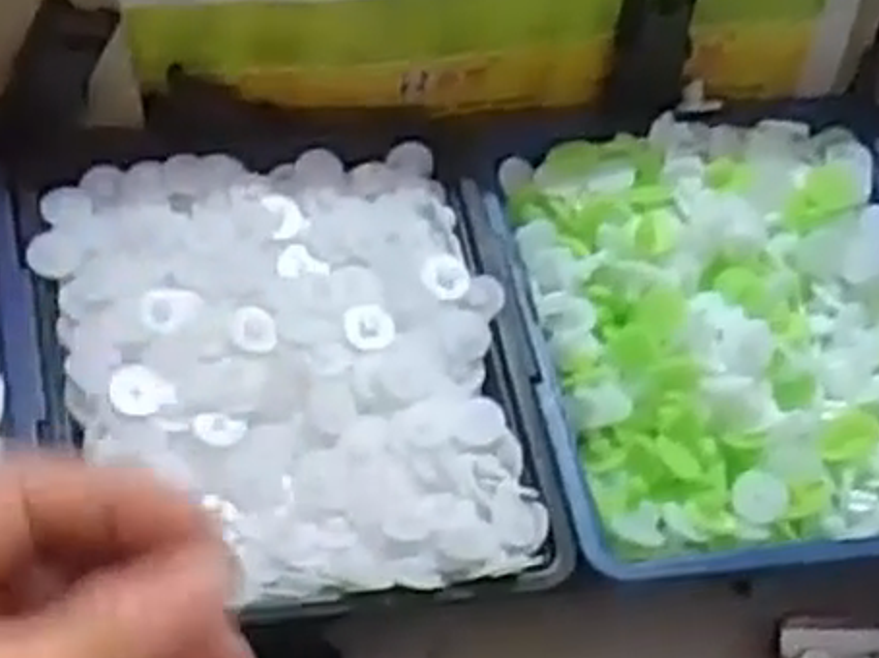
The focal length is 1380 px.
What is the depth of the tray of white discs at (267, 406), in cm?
41.0
